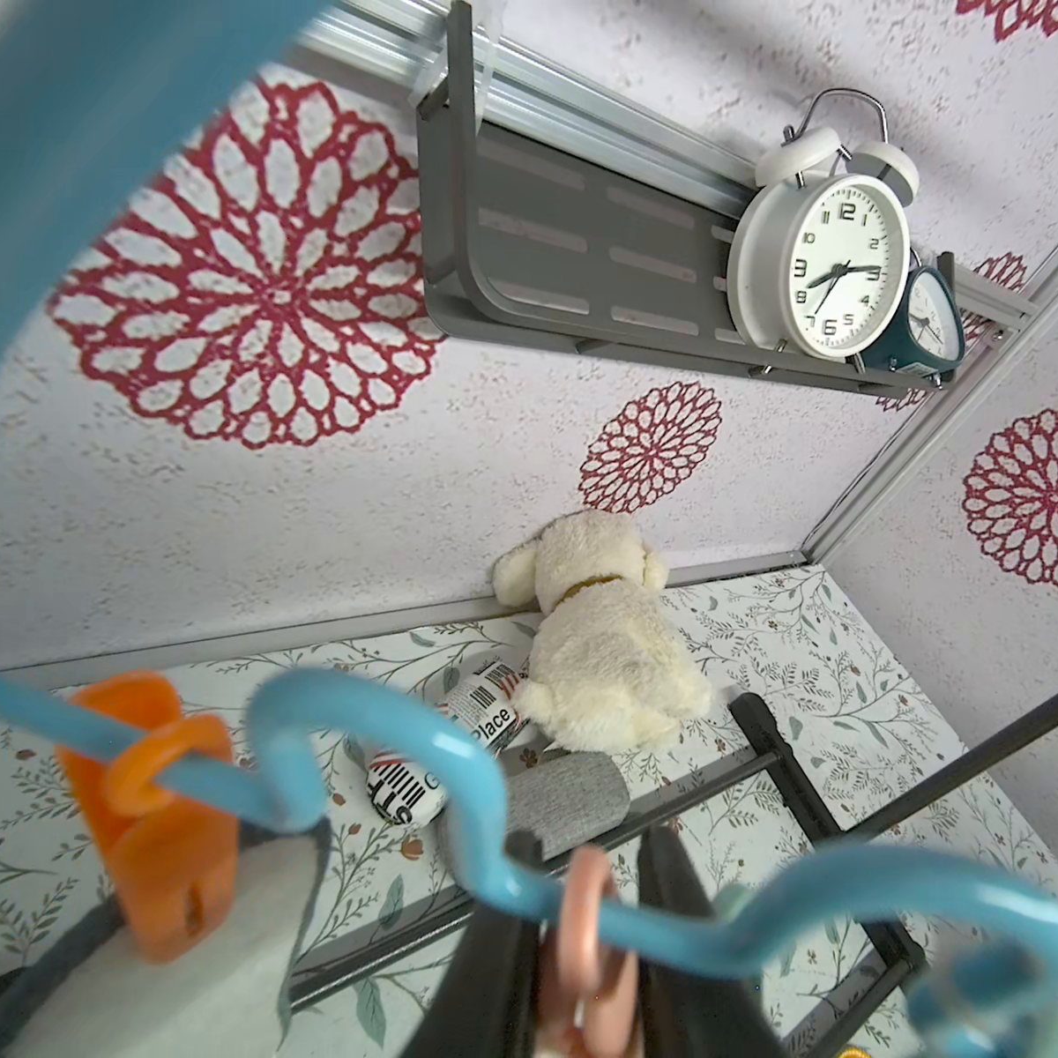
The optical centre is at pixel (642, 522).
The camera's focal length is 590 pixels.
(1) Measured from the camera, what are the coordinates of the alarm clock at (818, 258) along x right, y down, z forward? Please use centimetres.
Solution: (13.8, -16.1, 38.1)
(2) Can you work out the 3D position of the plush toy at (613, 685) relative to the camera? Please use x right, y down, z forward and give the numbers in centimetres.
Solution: (0.7, 12.4, 48.3)
